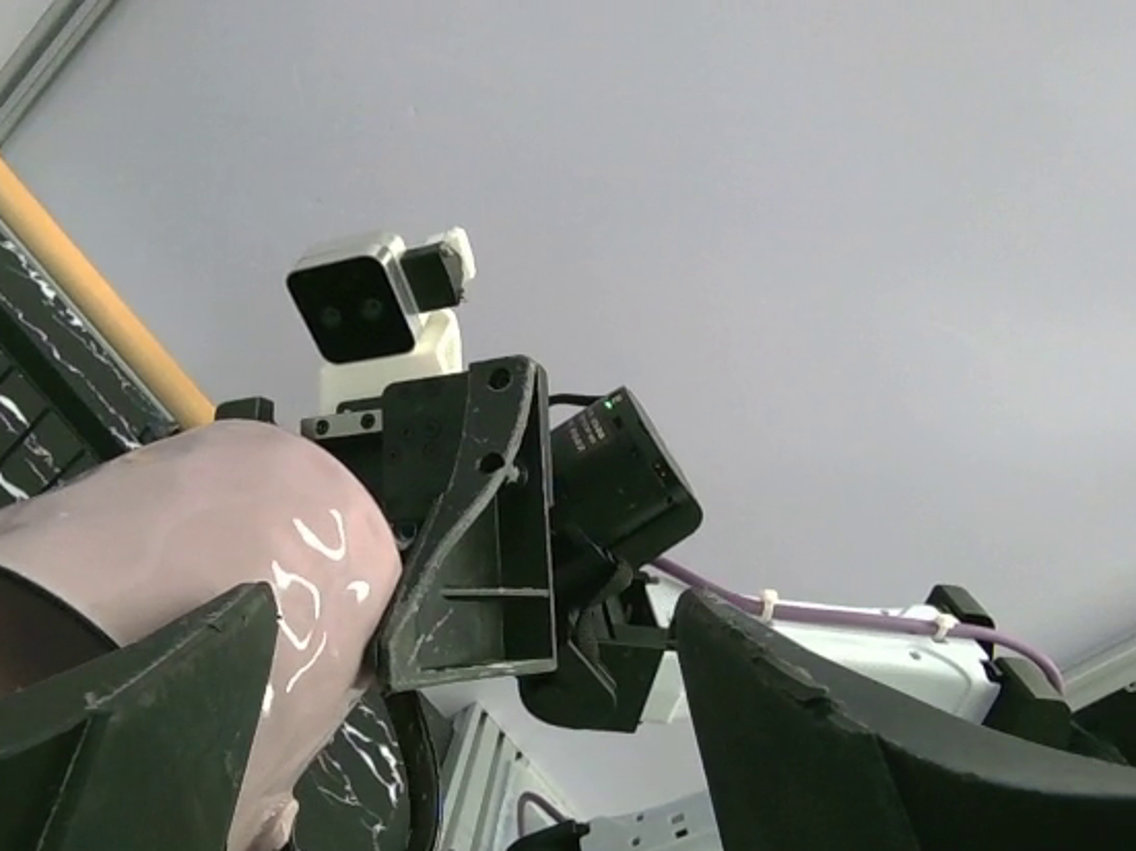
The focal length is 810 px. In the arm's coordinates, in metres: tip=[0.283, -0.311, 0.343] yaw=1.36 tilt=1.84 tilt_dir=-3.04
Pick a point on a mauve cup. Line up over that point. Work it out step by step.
Mauve cup: pixel (75, 571)
Where the gripper would land: (307, 730)
Offset right in the image ≈ -0.054 m
Offset up in the image ≈ -0.006 m, after correcting for the viewing angle (in raw pixels, the point is above the landing spot)
Image right, in the arm's axes = (cos(yaw), sin(yaw)) = (cos(1.36), sin(1.36)) = (0.209, 0.978)
Image up, in the arm's axes = (-sin(yaw), cos(yaw)) = (-0.978, 0.209)
Move = offset right × image right + offset up × image up = -0.054 × (0.209, 0.978) + (-0.006) × (-0.978, 0.209) = (-0.005, -0.054) m
Goal = tip + move = (0.283, -0.311) + (-0.005, -0.054) = (0.278, -0.365) m
Distance to move = √((-0.005)² + (-0.054)²) = 0.054 m
Lined up to begin with (within 0.02 m)? 0.054 ≥ 0.02, so no
